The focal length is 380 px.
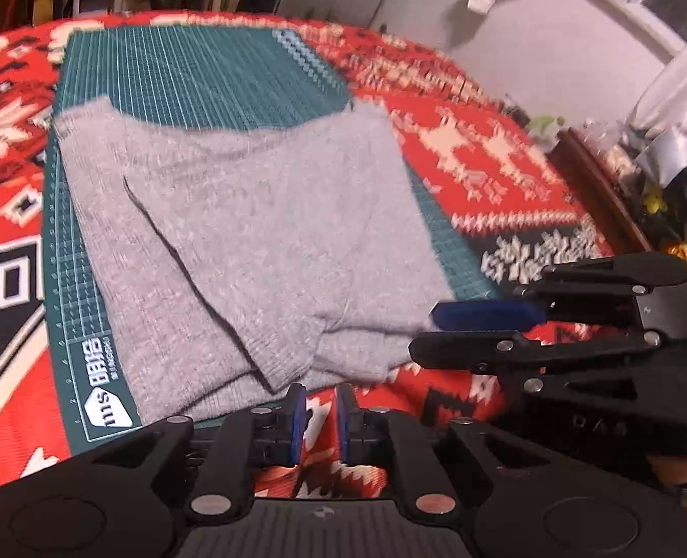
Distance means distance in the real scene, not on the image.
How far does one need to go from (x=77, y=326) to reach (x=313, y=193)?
16.2 cm

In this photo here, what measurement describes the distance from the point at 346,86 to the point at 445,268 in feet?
0.808

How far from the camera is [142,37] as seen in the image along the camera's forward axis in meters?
0.321

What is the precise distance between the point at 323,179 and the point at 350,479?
187mm

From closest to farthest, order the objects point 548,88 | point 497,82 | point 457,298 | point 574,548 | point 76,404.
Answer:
point 574,548, point 76,404, point 457,298, point 548,88, point 497,82

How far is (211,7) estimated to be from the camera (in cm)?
99.4

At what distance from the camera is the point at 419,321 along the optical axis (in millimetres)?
226

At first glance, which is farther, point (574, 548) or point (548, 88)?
point (548, 88)

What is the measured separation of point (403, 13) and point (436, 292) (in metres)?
1.827

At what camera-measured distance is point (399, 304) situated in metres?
0.224

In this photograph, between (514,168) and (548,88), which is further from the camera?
(548,88)

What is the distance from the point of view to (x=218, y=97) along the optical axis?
0.295m

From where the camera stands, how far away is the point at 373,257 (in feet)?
0.759

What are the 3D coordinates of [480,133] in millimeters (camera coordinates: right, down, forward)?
(183, -195, 461)

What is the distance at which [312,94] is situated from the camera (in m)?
0.351

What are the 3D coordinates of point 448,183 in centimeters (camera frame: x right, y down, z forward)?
(10.2, -9.3, 35.3)

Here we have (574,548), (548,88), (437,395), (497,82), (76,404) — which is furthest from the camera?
(497,82)

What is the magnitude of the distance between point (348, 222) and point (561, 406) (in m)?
0.164

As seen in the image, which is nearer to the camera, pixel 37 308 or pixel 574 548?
pixel 574 548

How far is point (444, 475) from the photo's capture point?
0.222 ft

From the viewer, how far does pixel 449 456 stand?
0.282 feet

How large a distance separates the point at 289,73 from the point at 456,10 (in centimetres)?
142.4

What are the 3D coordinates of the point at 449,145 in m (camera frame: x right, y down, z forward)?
(0.121, -0.152, 0.403)
